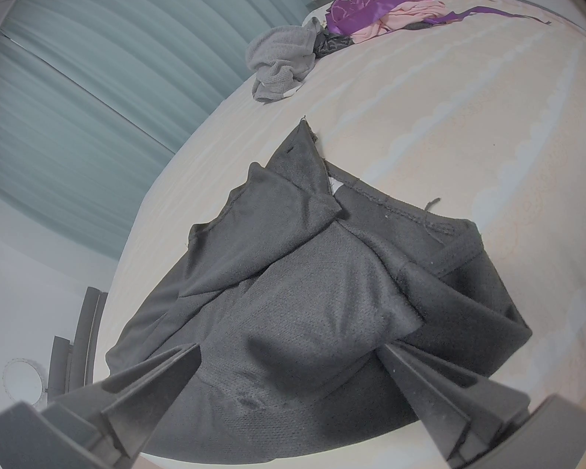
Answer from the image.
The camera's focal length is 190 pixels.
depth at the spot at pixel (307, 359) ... 8.1 cm.
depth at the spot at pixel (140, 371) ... 4.7 cm.
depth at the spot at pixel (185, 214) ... 32.8 cm.
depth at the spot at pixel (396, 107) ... 15.1 cm.
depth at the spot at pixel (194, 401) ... 10.7 cm.
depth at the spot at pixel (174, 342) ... 16.4 cm.
